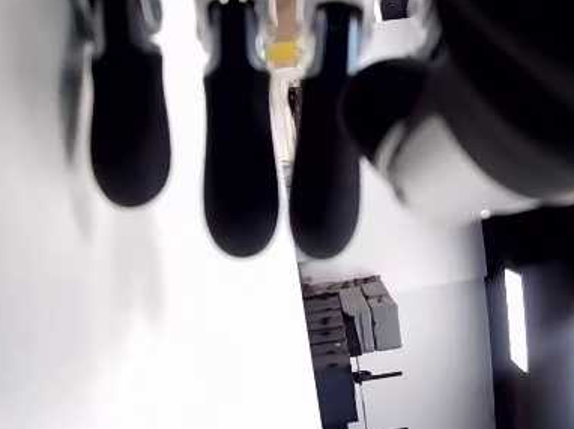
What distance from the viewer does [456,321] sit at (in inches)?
141.10

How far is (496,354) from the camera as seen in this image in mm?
3601

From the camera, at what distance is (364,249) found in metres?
3.583

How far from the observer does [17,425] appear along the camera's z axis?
0.245 feet

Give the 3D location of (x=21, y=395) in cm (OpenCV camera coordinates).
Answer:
(-3.7, 2.5, 7.8)

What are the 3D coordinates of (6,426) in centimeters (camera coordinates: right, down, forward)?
(-3.7, 2.8, 7.2)

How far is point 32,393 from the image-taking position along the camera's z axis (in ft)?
0.266

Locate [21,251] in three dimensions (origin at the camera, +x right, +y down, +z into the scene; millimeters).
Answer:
(-38, 5, 84)

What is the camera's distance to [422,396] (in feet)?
12.124

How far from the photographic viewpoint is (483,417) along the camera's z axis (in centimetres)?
368.5

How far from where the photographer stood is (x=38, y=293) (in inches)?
3.45

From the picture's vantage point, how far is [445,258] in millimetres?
3534
